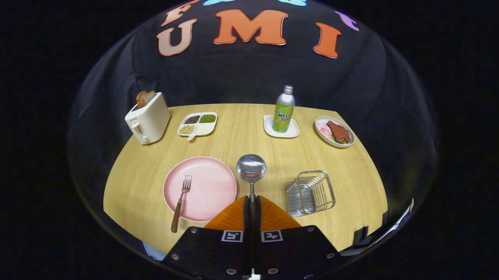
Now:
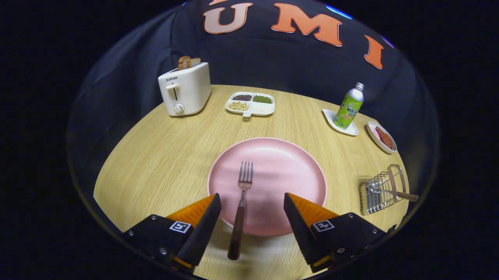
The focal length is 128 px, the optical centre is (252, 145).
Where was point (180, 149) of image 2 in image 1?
[150, 169]
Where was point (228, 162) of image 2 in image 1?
[175, 176]
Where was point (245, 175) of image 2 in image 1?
[186, 184]
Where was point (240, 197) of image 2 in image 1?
[179, 197]
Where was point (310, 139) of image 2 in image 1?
[240, 150]
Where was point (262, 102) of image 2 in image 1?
[206, 122]
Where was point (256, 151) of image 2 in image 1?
[193, 166]
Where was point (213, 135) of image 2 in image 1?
[169, 157]
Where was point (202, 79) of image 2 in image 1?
[157, 111]
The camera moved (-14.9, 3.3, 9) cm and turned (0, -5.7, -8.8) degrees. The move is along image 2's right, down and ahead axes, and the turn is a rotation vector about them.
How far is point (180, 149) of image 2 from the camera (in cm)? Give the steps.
In image 1: (150, 169)
Lens distortion: too large to triangulate
Depth ≈ 25.4 cm
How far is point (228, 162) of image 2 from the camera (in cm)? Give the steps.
In image 1: (175, 176)
Lens distortion: too large to triangulate
Depth ≈ 22.5 cm
